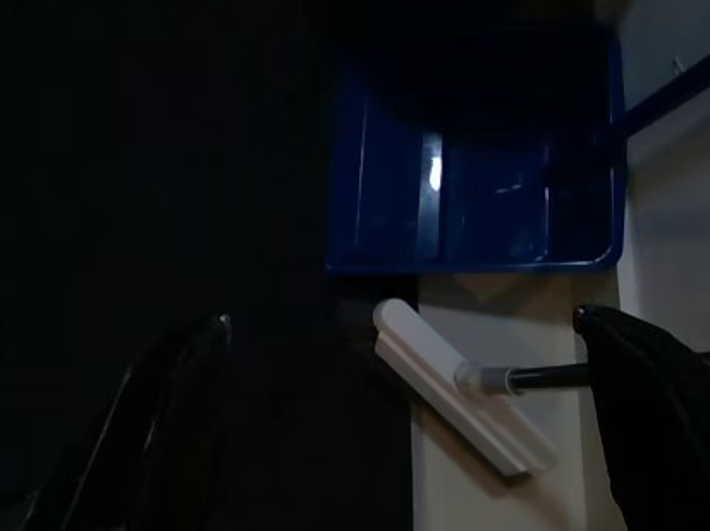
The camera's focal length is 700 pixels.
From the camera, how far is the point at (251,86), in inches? 32.0 inches
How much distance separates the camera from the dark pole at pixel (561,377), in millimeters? 538 millimeters
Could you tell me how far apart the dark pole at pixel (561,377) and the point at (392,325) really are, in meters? 0.196 meters
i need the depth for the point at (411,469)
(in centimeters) 77.7 centimeters
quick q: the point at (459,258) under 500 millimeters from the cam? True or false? false
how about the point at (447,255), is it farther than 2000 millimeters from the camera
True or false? false
